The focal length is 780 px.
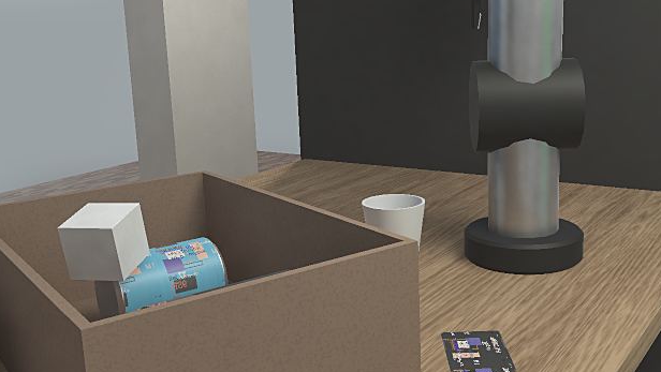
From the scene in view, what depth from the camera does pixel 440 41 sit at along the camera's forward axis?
1.369 m

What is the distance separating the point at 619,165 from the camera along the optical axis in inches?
48.58

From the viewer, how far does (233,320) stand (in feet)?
1.723

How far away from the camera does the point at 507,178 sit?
880 mm

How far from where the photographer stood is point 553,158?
2.870 ft

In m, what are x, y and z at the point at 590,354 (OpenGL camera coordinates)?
(0.224, -0.145, -0.669)

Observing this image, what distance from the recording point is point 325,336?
571mm

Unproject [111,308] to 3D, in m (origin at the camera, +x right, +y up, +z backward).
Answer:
(-0.204, -0.114, -0.739)

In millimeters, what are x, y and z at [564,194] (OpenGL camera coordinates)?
(367, -13, -1214)

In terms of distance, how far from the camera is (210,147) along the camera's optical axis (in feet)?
8.836

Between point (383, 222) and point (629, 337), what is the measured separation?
294 millimetres

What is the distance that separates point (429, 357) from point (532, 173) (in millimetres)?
286

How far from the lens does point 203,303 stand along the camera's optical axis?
0.511 meters

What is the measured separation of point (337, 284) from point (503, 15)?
41.1cm

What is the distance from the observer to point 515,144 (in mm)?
865
